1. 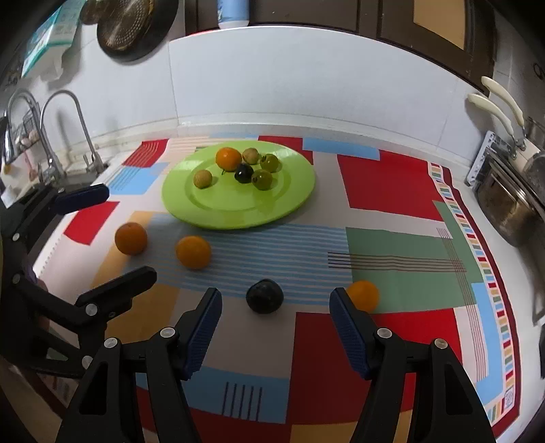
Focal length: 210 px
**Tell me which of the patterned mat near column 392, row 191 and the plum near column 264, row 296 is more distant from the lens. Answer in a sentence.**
From the camera's viewpoint, the farther of the patterned mat near column 392, row 191 and the plum near column 264, row 296 is the patterned mat.

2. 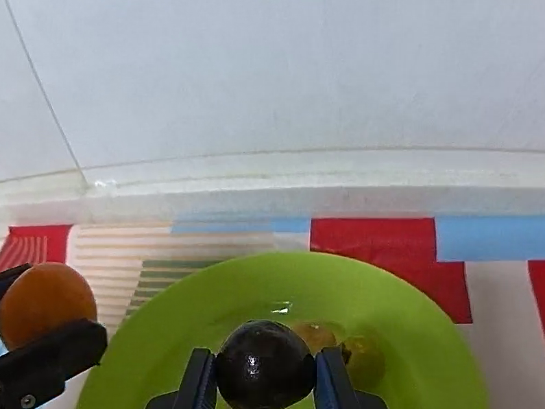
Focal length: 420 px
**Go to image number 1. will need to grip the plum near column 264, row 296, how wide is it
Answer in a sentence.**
The breadth of the plum near column 264, row 296 is about 30 mm.

